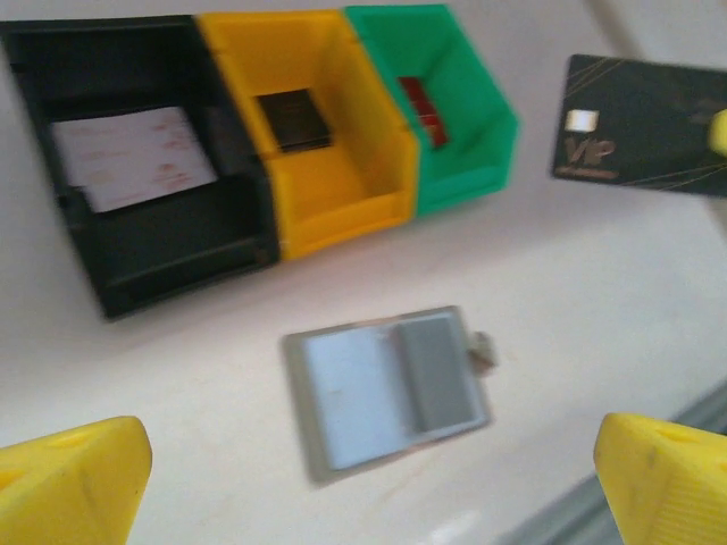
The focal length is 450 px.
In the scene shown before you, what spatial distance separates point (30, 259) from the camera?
290 millimetres

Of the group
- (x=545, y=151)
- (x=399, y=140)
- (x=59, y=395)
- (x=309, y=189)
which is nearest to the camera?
(x=59, y=395)

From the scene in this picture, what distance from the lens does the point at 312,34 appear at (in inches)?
14.35

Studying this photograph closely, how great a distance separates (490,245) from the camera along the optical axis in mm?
439

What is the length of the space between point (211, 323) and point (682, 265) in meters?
0.549

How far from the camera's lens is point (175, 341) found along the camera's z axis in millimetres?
304

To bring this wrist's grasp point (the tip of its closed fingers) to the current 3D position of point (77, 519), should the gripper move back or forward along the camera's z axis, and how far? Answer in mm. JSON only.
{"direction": "back", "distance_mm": 21}

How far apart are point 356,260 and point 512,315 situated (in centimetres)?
16.0

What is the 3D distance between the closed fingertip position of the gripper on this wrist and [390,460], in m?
0.258

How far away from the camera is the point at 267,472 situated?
0.972 ft

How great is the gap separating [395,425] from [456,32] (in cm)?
35.8

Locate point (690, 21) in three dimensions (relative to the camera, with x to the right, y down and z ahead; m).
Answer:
(0.470, -0.362, 0.639)

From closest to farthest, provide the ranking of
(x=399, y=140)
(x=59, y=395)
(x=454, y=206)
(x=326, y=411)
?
1. (x=59, y=395)
2. (x=326, y=411)
3. (x=399, y=140)
4. (x=454, y=206)

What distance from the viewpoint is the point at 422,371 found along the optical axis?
35.6 centimetres

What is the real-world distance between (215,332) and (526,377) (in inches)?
10.63

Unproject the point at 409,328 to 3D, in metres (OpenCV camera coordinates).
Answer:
(0.037, 0.047, 0.368)

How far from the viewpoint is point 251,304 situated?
0.333 m

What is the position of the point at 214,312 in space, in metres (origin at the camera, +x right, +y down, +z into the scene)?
(-0.108, 0.029, 0.321)

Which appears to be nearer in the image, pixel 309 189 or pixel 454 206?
pixel 309 189

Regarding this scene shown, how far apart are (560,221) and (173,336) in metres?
0.406

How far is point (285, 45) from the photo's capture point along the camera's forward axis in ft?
1.187

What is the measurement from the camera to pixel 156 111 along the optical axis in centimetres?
34.8

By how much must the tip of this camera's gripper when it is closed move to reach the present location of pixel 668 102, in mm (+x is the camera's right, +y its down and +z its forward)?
(132, -109, 100)

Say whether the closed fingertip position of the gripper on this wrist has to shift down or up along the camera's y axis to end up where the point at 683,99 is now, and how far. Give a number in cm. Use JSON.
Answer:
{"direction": "up", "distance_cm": 11.0}

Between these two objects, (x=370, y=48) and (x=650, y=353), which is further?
(x=650, y=353)

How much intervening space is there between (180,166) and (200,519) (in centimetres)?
24.6

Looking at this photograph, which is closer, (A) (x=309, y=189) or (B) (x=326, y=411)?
(B) (x=326, y=411)
